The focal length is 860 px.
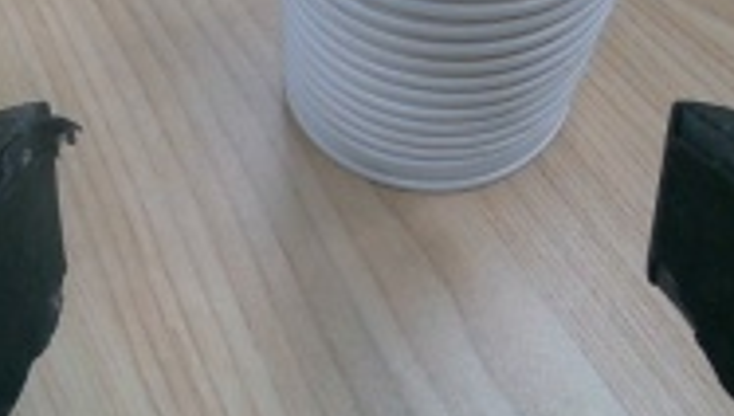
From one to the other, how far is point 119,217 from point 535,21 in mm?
106

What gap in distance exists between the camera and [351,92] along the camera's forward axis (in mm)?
178

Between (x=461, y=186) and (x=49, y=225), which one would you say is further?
(x=461, y=186)

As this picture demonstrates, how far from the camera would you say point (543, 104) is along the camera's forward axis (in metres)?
0.18

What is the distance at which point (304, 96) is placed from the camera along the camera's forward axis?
7.70 inches

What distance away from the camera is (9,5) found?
0.23 metres

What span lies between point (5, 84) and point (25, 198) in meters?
0.15

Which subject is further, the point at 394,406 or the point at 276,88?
the point at 276,88

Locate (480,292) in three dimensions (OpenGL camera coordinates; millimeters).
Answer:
(24, -18, -194)

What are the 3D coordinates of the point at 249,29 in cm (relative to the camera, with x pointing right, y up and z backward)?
(-3.2, 4.8, -22.4)

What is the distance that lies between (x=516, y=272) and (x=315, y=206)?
0.05 meters

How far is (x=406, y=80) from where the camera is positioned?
6.53 inches

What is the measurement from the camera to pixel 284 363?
18.5 centimetres

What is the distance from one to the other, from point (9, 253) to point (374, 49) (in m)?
0.09

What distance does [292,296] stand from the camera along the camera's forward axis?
19.2 centimetres

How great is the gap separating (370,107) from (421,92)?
1.4cm

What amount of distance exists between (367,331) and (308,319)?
13 mm

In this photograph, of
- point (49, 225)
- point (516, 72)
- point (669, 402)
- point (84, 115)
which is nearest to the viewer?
point (49, 225)

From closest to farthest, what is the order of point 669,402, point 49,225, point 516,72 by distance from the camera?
point 49,225
point 516,72
point 669,402

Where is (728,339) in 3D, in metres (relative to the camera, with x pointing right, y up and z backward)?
(0.035, -0.013, -0.090)

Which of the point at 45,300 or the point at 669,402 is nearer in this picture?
the point at 45,300

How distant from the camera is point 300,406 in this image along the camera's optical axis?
0.18 metres

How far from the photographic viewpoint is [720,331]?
0.296 ft
